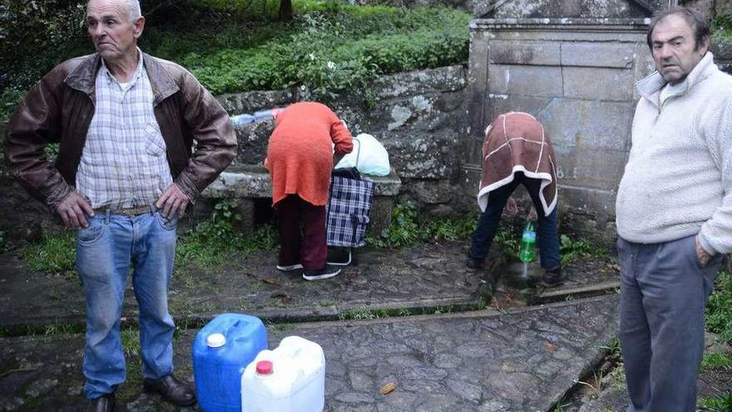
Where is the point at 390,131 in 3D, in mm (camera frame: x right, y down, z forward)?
(259, -780, 7191)

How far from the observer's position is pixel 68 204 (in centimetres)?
335

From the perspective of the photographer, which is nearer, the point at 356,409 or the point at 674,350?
the point at 674,350

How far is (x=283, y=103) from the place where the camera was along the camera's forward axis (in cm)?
703

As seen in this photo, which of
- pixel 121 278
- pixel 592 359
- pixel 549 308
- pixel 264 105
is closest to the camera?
pixel 121 278

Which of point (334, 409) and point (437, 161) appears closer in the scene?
point (334, 409)

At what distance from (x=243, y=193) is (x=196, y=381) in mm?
2984

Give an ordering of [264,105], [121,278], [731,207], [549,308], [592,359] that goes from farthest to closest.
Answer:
[264,105], [549,308], [592,359], [121,278], [731,207]

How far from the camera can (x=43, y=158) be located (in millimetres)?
3455

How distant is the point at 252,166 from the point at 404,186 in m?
1.60

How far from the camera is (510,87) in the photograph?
6.80m

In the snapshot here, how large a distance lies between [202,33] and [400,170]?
11.2 ft

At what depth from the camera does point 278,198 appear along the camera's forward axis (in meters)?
5.72

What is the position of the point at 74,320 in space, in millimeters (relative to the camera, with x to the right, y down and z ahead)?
(-2089, 823, 4891)

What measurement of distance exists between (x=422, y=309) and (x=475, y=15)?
10.4ft

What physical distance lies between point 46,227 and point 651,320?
5.45 metres

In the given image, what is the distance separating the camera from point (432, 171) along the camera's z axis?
718cm

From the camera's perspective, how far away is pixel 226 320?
377 centimetres

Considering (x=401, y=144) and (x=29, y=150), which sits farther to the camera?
(x=401, y=144)

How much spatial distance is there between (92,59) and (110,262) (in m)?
1.02

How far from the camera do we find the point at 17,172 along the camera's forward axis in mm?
3395

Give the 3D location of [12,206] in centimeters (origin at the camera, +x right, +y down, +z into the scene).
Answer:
(-329, 0, 637)

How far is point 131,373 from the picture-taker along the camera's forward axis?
4.23m
